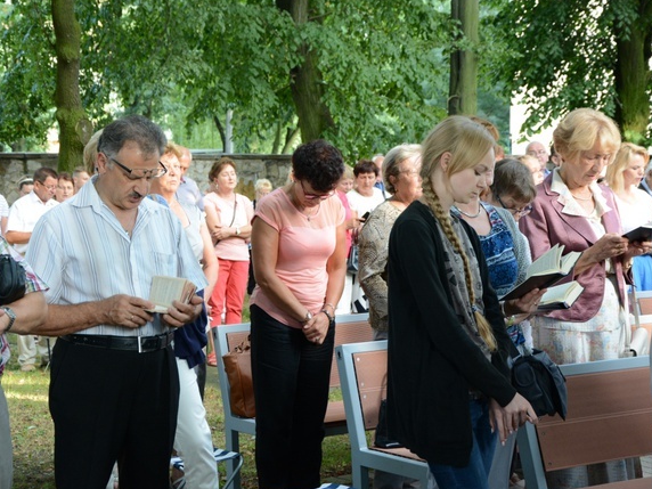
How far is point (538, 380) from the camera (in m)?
4.109
